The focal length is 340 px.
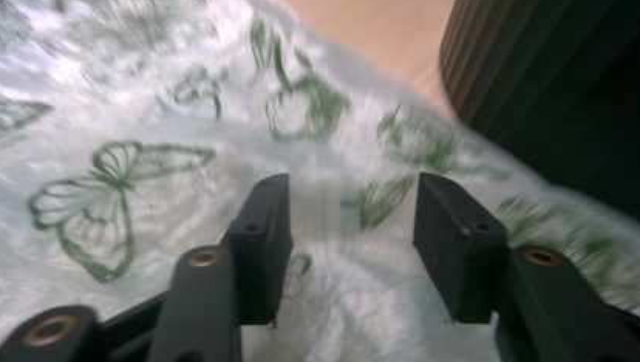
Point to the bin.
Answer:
(566, 87)

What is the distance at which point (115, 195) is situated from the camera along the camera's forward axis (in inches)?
4.92

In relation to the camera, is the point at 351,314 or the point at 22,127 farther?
the point at 22,127

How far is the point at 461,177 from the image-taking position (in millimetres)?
118

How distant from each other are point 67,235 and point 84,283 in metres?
0.020

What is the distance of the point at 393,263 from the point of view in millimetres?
113

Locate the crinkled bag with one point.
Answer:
(147, 149)

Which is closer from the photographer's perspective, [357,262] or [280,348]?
[280,348]

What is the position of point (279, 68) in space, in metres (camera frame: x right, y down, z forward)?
(-0.020, -0.056, 0.167)

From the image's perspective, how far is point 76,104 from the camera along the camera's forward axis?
5.88 inches

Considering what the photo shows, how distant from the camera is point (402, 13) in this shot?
200 mm

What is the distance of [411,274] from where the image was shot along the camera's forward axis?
0.103m

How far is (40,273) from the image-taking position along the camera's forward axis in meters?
0.111

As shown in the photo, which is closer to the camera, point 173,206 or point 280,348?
point 280,348

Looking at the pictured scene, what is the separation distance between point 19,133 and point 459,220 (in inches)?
6.79

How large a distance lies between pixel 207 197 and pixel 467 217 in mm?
87

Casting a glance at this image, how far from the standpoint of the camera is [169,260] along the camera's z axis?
0.111 meters

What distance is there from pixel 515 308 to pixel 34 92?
20.2cm

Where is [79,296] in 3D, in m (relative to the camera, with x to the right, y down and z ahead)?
(-0.077, 0.037, 0.108)
